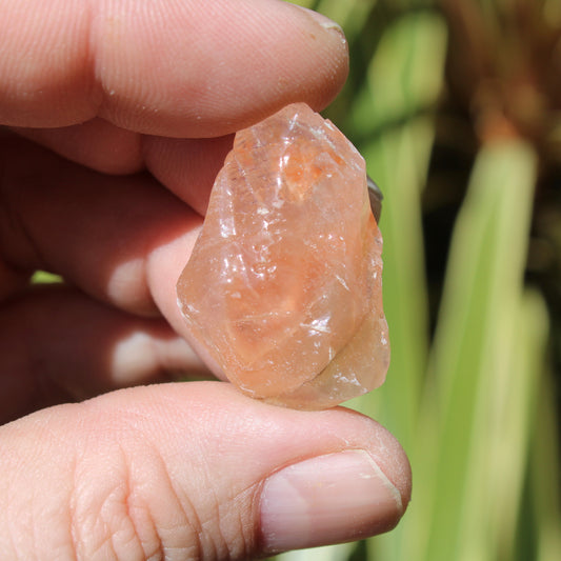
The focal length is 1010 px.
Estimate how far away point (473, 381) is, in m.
0.157
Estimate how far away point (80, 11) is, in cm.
12.2
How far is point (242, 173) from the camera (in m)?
0.117
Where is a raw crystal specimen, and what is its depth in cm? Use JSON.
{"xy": [291, 267], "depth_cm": 11.4}
